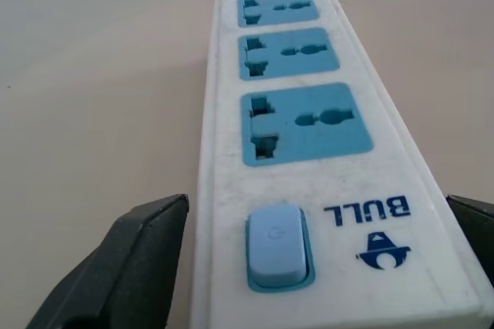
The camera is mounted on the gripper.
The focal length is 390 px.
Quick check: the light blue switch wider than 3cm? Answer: No
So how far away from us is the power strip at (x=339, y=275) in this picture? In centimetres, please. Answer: 7.2cm
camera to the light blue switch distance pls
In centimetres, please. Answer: 7.6cm
